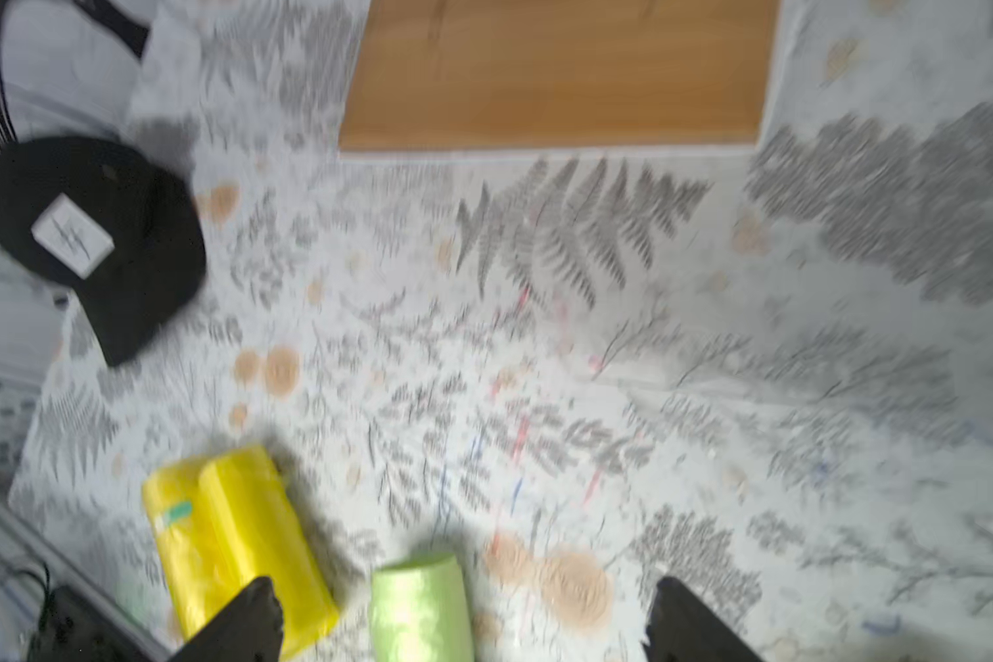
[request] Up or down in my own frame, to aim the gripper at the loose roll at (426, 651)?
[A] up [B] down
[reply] [B]
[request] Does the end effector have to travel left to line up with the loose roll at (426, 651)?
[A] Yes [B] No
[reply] [A]
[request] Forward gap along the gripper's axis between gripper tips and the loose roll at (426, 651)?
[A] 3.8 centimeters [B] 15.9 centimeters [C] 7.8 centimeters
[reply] [C]
